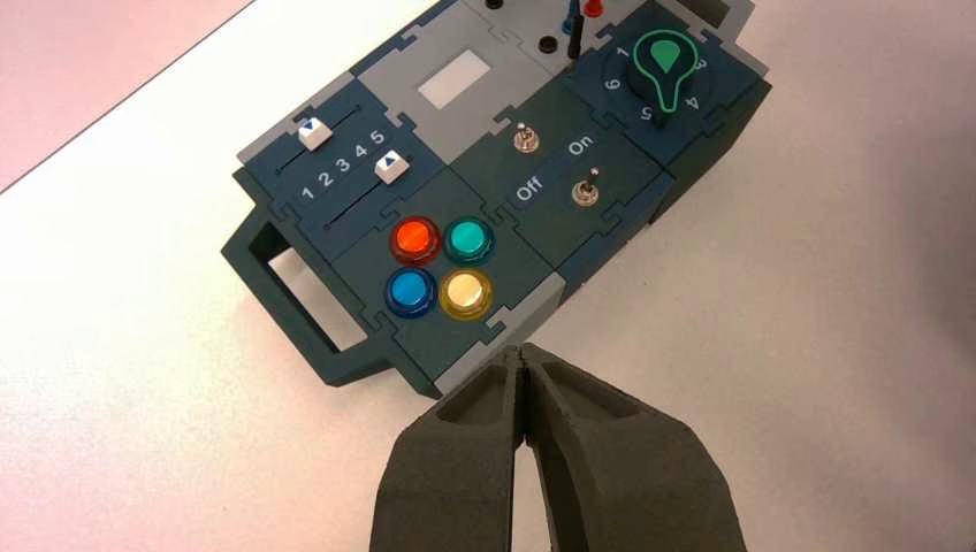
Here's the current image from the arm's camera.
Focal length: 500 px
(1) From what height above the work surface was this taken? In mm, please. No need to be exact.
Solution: 381mm
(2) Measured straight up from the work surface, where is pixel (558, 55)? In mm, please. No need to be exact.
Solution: 86mm
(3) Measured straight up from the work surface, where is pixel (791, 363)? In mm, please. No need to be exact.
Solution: 0mm
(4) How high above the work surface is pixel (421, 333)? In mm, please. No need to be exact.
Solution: 86mm
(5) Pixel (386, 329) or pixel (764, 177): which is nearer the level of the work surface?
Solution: Pixel (764, 177)
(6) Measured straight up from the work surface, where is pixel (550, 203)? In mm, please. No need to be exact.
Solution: 86mm
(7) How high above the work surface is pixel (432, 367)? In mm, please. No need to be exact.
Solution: 86mm
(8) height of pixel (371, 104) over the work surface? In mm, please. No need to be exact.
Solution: 84mm
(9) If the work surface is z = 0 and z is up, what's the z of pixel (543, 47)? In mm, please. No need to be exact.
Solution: 87mm
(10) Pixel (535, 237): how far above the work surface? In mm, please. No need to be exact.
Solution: 86mm
